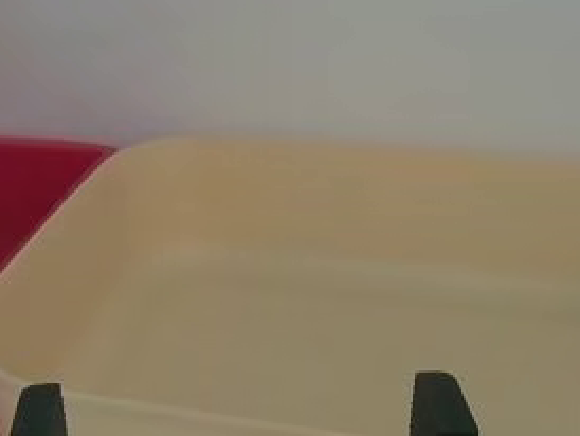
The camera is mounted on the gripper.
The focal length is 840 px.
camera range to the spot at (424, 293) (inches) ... 19.0
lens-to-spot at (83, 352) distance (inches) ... 16.4
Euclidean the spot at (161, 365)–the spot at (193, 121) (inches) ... 6.4
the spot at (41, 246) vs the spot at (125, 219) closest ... spot at (41, 246)
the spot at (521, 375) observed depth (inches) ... 16.9
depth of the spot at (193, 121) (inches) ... 20.2
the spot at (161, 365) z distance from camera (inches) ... 16.6
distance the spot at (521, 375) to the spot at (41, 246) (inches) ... 9.6
